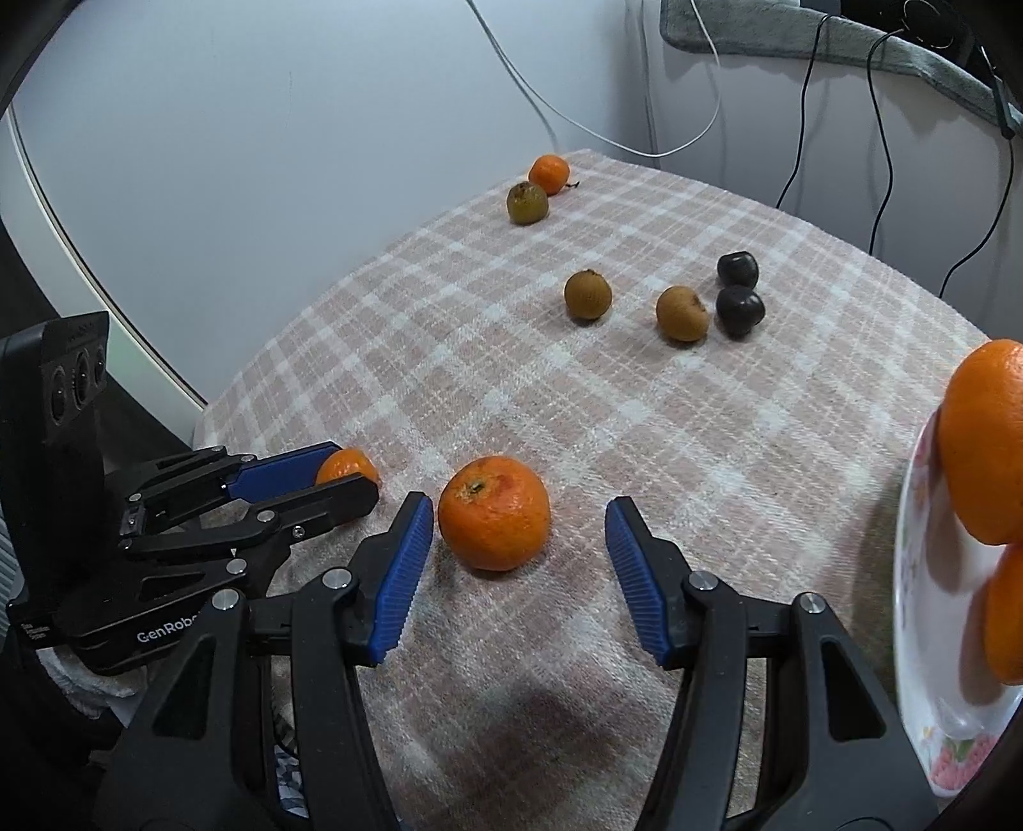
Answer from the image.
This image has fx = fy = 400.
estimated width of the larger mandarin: 3.8 cm
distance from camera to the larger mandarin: 11.8 cm
